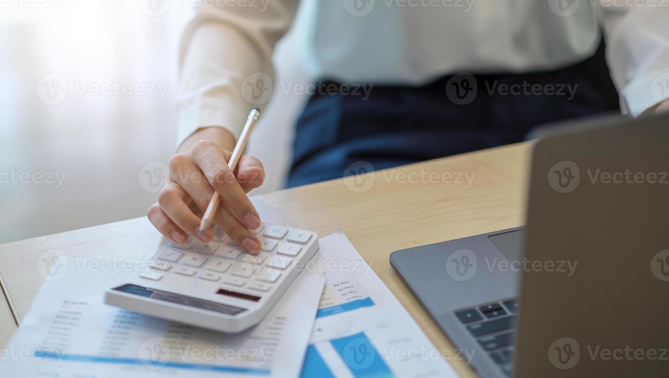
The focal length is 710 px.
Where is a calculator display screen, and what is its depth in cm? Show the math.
Location: (179, 299)
Opposite edges: (111, 289), (243, 312)
Size in the image = √((243 - 111)² + (312 - 289)²) = 134 px
Actual size ≈ 11.9 cm
Distance = focal length · actual size / size in the image = 710 · 11.9 / 134 = 63.1 cm
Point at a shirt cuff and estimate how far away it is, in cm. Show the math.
Location: (209, 116)
Opposite edges: (179, 119), (247, 113)
Size in the image = √((247 - 179)² + (119 - 113)²) = 68 px
Actual size ≈ 9.1 cm
Distance = focal length · actual size / size in the image = 710 · 9.1 / 68 = 95.0 cm
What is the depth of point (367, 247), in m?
0.76
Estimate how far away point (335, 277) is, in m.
0.70
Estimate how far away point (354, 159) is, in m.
1.05
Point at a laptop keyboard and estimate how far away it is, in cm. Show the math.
Location: (494, 329)
Opposite edges: (483, 306), (511, 371)
Size in the image = √((511 - 483)² + (371 - 306)²) = 71 px
Actual size ≈ 6.2 cm
Distance = focal length · actual size / size in the image = 710 · 6.2 / 71 = 62.0 cm
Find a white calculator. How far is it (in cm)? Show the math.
Location: (219, 278)
Opposite edges: (106, 302), (317, 250)
Size in the image = √((317 - 106)² + (302 - 250)²) = 217 px
Actual size ≈ 20.1 cm
Distance = focal length · actual size / size in the image = 710 · 20.1 / 217 = 65.8 cm
